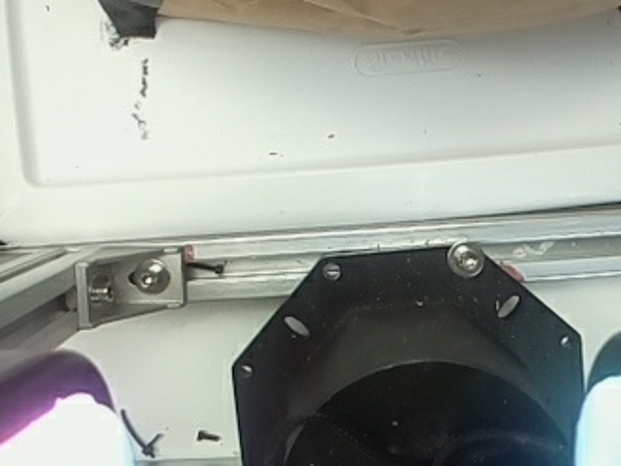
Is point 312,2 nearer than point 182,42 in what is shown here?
Yes

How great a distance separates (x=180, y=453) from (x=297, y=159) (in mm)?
173

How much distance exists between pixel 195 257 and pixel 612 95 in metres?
0.211

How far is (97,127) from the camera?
0.304 meters

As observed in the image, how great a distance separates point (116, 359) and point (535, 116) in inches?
9.71

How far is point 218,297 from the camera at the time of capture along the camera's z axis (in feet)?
1.032

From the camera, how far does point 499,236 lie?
0.288m

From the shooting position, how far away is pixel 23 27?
0.997 feet

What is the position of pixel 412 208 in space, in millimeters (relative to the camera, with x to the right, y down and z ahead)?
(47, -11, 290)

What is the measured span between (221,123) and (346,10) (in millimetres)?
127

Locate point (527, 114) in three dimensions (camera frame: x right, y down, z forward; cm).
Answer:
(9.9, -5.4, 27.9)

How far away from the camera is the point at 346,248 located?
298 millimetres

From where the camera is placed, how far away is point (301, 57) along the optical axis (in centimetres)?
28.8

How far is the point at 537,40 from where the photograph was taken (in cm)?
27.4

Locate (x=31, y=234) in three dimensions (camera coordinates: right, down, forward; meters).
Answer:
(-0.141, 0.001, 0.316)

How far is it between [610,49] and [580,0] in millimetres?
118

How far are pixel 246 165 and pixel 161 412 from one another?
144mm

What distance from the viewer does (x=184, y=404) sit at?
1.114 feet

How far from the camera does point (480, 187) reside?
284 mm
